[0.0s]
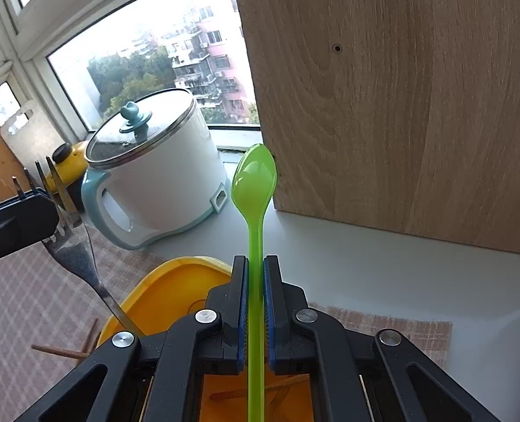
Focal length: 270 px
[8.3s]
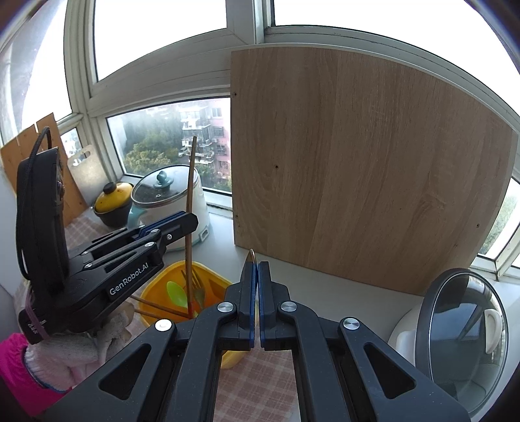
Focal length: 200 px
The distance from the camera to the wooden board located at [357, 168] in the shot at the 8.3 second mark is two hundred sixty-nine millimetres.
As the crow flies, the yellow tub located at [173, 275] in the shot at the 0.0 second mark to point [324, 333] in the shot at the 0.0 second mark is one hundred twenty-five millimetres.
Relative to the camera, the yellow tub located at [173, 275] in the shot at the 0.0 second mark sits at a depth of one hundred seventy millimetres.
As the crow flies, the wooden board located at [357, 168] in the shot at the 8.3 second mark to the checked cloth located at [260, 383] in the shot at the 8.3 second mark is three hundred seventy millimetres.
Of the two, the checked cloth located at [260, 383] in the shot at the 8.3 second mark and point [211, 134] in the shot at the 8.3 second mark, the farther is point [211, 134] in the shot at the 8.3 second mark.
